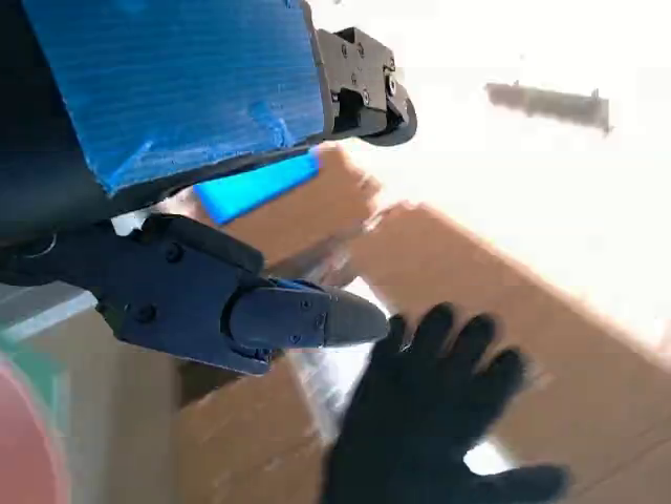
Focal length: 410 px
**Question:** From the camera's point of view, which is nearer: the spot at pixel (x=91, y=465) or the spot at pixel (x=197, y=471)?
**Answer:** the spot at pixel (x=91, y=465)

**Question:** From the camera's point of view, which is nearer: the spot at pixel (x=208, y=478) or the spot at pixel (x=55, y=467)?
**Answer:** the spot at pixel (x=55, y=467)

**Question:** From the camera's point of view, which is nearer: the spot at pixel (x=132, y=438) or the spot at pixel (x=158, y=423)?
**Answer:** the spot at pixel (x=132, y=438)

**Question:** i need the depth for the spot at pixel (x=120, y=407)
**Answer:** 1.92 meters

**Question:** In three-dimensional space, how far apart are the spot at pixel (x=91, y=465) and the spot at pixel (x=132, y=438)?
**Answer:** 0.36 meters

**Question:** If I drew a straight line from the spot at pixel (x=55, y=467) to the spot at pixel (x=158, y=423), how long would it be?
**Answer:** 2.25 meters

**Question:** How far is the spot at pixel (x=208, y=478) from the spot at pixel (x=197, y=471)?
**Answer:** 0.08 meters

